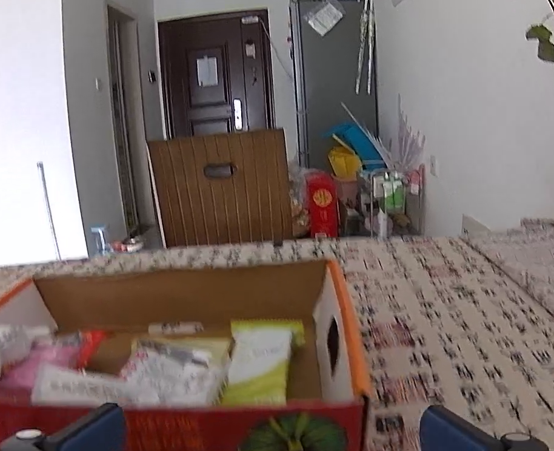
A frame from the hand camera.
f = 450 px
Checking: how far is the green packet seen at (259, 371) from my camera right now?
11.2 in.

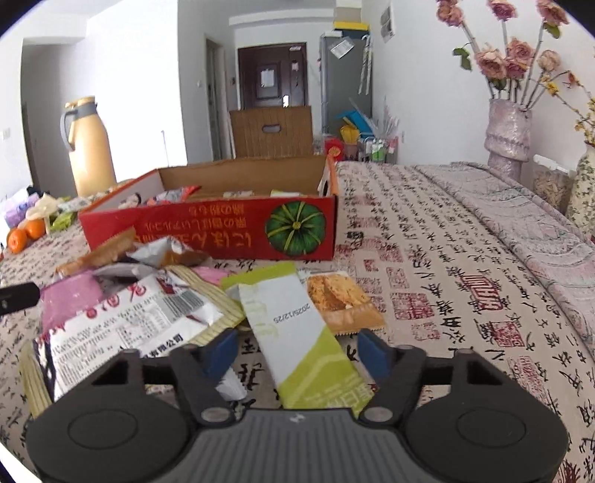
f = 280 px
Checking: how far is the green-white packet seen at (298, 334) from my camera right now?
6.0 in.

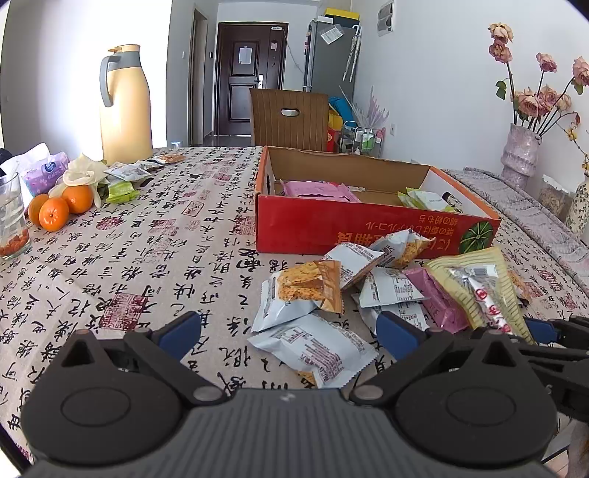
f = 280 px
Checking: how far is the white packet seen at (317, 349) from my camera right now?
6.8 in.

